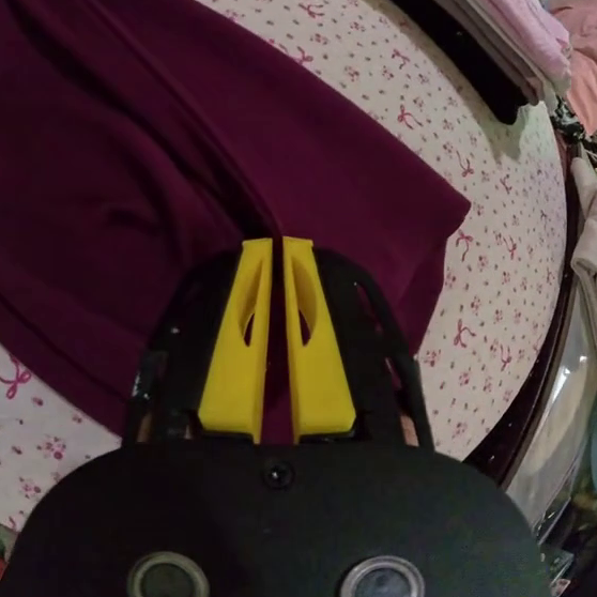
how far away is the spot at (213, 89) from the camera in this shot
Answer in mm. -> ~174 millimeters.
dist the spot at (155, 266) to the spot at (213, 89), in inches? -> ~5.3 inches.
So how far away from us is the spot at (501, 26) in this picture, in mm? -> ~233 millimeters.
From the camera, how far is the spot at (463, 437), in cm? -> ~29.0 centimeters.
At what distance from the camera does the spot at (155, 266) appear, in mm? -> ~167 millimeters.
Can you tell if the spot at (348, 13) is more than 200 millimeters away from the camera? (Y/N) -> Y.
